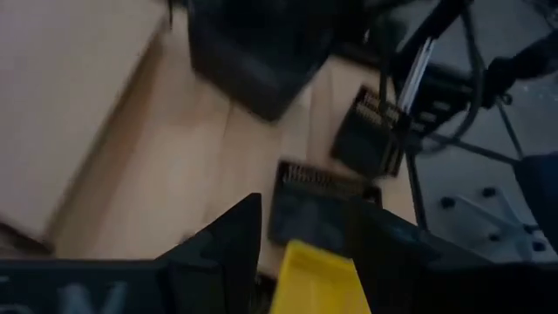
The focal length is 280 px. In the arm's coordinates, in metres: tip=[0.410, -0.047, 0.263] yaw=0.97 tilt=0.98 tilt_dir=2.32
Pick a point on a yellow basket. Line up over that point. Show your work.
Yellow basket: pixel (318, 289)
Where the gripper would land: (219, 301)
Error right in the picture ≈ 0.124 m
Error up in the picture ≈ 0.019 m
Picture right, in the arm's axes = (cos(yaw), sin(yaw)) = (cos(0.97), sin(0.97)) = (0.565, 0.825)
Picture up, in the arm's axes = (-sin(yaw), cos(yaw)) = (-0.825, 0.565)
Move = error right * picture right + error up * picture up = 0.124 * (0.565, 0.825) + 0.019 * (-0.825, 0.565) = (0.054, 0.113) m
Goal = tip + move = (0.410, -0.047) + (0.054, 0.113) = (0.464, 0.066) m
Distance to move = sqrt(0.054^2 + 0.113^2) = 0.125 m
Already lined up (within 0.02 m)? 0.125 >= 0.02, so no
